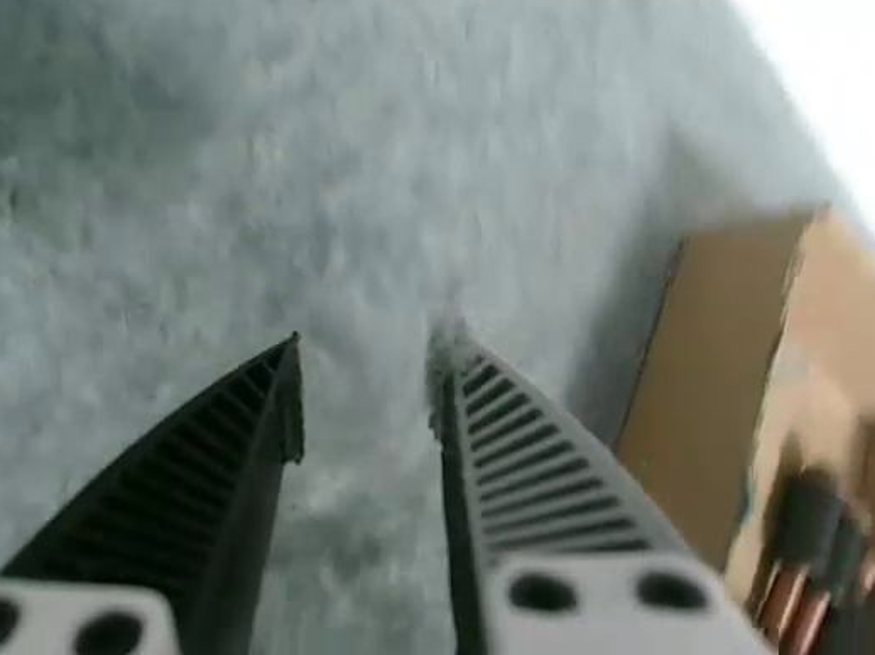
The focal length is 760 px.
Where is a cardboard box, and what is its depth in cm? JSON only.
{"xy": [764, 367], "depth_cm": 24.0}
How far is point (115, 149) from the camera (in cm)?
18.7
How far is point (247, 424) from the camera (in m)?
0.11
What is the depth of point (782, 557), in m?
0.29
